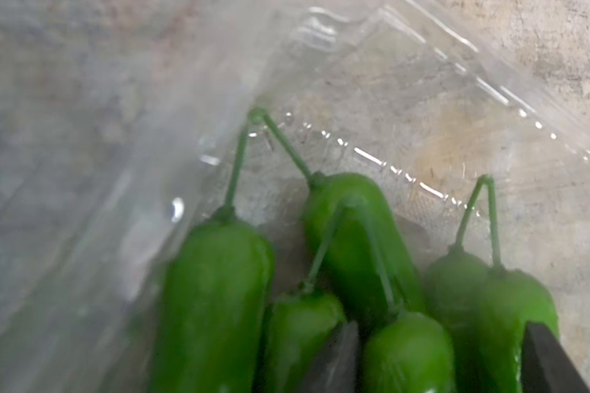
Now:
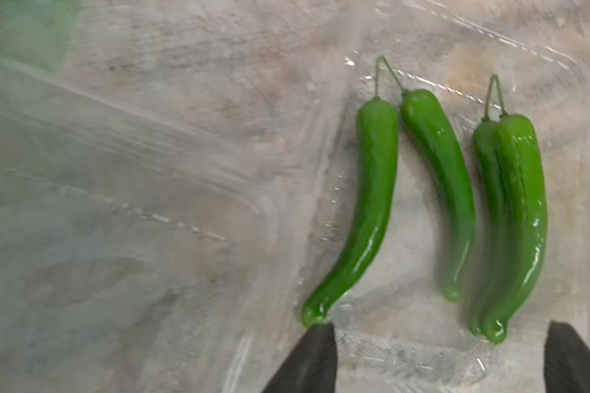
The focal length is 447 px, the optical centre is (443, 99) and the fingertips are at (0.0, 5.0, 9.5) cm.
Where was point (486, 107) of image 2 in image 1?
[466, 216]
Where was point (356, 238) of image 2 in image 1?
out of view
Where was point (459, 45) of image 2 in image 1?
[447, 97]
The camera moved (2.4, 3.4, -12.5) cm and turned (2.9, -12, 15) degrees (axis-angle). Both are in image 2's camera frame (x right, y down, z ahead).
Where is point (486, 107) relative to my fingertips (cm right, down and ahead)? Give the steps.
Same point in image 1: (466, 216)
Lens distortion: small
With the camera's turn undone = (466, 216) rotated by (-2.9, 12, -15) degrees = (597, 222)
Shift in y = 222 - 107 = 115 px
Pixels from centre = 222 - 99 = 123 px
Depth = (focal length * move down - pixels from centre * move ahead) / shift = (447 * 3.4 - 123 * (-12.5)) / 115 = (1519.8 - (-1537.5)) / 115 = 3057.3 / 115 = 26.6 cm
Right of the camera = (x - centre x) * depth / focal length = (486 - 443) * 26.6 / 447 = 2.6 cm
Down from the camera = (y - centre y) * depth / focal length = (107 - 99) * 26.6 / 447 = 0.5 cm
From the fingertips = (right, down, depth) - fingertips = (2.6, 0.5, 26.6) - (0.0, 5.0, 9.5) = (2.6, -4.5, 17.1) cm
Between the fingers? no
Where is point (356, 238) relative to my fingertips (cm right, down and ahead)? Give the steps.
Same point in image 1: out of view, so can't triangulate
Estimated depth ≈ 20.3 cm
Right of the camera ≈ -3.9 cm
Down from the camera ≈ 5.9 cm
From the fingertips = (right, down, depth) - fingertips = (-3.9, 5.9, 20.3) - (0.0, 5.0, 9.5) = (-3.9, 0.9, 10.8) cm
Between the fingers? no
